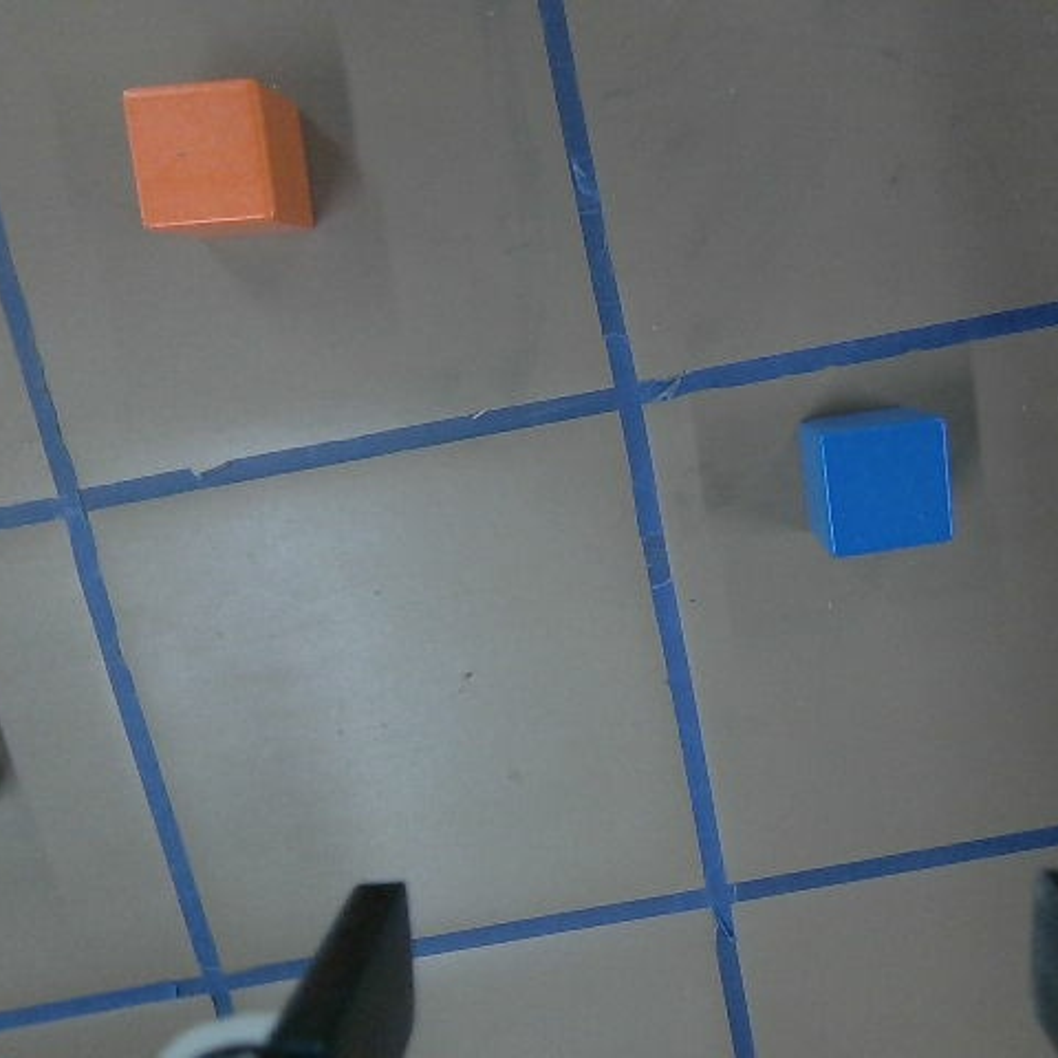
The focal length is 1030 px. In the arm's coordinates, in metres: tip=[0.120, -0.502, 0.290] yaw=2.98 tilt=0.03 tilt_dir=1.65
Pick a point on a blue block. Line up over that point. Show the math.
Blue block: at (871, 463)
Going straight down, the gripper lands at: (663, 569)
Gap right in the picture: about 0.078 m
Gap up in the picture: about 0.048 m
Picture right, in the arm's axes = (cos(yaw), sin(yaw)) = (cos(2.98), sin(2.98)) = (-0.987, 0.161)
Picture up, in the arm's axes = (-sin(yaw), cos(yaw)) = (-0.161, -0.987)
Move = gap right * picture right + gap up * picture up = 0.078 * (-0.987, 0.161) + 0.048 * (-0.161, -0.987) = (-0.085, -0.035) m
Goal = tip + move = (0.120, -0.502) + (-0.085, -0.035) = (0.035, -0.537) m
Length of the move = sqrt((-0.085)^2 + (-0.035)^2) = 0.092 m
Lined up to begin with (within 0.02 m)? 0.092 >= 0.02, so no
